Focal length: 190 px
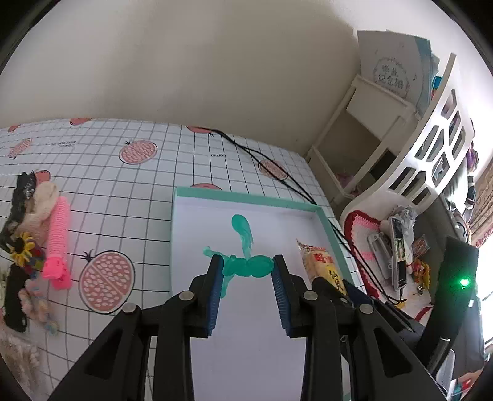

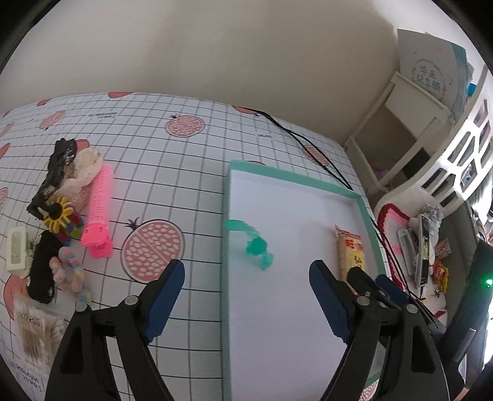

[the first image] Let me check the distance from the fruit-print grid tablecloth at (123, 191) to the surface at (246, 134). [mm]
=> 368 millimeters
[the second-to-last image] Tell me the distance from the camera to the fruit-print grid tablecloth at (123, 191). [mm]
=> 210 millimeters
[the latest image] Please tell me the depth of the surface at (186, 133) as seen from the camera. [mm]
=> 266 millimeters
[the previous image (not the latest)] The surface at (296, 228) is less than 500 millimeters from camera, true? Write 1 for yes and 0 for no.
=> 1
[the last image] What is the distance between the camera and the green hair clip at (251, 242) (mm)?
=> 158 millimeters
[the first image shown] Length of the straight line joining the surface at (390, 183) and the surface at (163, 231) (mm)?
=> 372 millimeters
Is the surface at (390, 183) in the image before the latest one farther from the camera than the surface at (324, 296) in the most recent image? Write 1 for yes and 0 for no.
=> 1
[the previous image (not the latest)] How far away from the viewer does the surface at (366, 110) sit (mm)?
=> 343 millimeters
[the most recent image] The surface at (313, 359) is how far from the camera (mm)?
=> 147 millimeters
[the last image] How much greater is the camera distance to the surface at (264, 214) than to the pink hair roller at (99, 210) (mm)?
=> 86 millimeters
